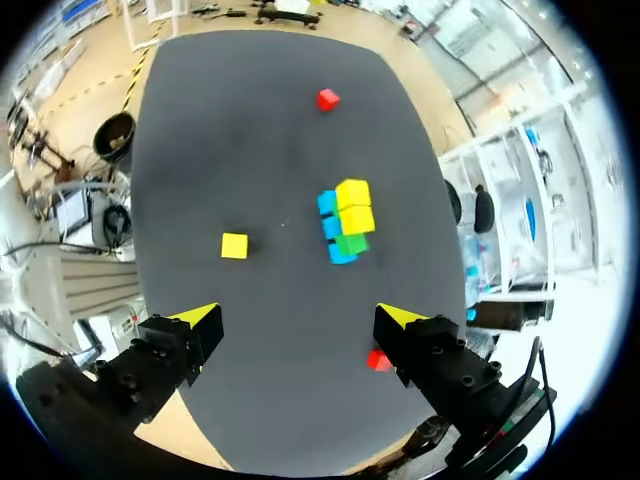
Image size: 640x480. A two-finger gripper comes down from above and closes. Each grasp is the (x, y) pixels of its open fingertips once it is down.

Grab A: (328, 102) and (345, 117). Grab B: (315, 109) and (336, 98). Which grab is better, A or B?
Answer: B

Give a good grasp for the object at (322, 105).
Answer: [[316, 94], [335, 111]]

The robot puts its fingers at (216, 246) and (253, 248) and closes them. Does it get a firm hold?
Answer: Yes

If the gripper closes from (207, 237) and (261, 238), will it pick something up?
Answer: Yes

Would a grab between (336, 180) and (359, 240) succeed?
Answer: Yes

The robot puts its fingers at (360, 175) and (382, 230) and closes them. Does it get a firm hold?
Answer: No

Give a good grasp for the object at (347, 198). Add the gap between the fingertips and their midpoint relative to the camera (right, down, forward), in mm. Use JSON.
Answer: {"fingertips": [[344, 179], [352, 245]], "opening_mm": 90, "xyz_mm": [57, -28, 276]}

